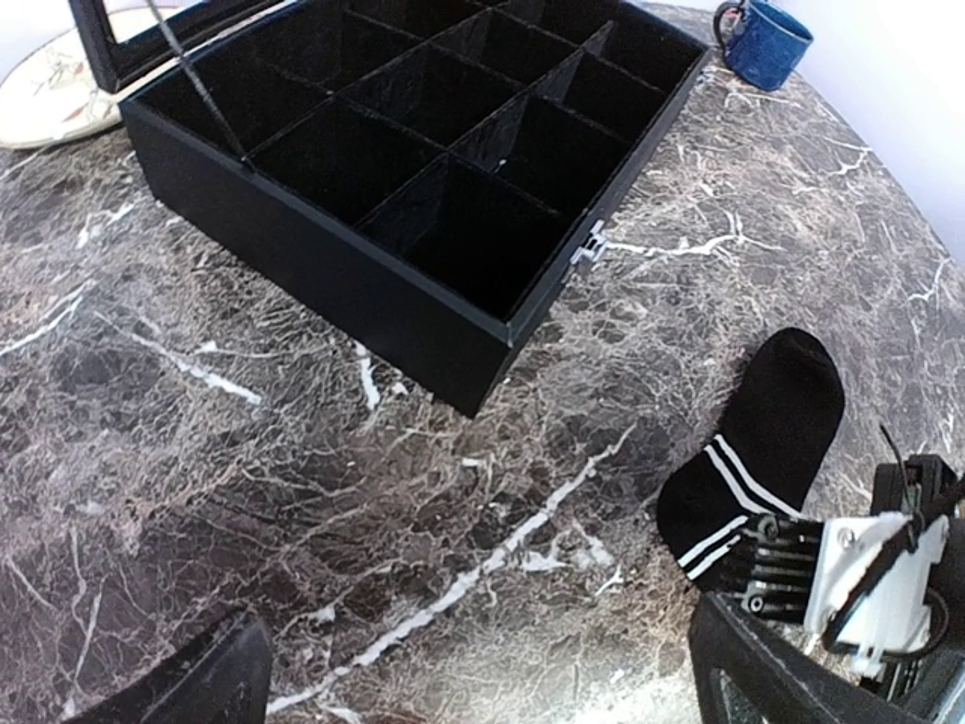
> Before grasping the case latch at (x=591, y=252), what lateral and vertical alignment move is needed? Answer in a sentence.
I'd say 1.8 inches right and 1.8 inches up.
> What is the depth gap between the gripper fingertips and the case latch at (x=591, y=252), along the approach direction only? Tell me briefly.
Something like 5.5 inches.
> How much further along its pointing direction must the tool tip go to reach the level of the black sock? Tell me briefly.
5.8 inches along the approach axis.
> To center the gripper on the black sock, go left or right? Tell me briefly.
Confirmed: right.
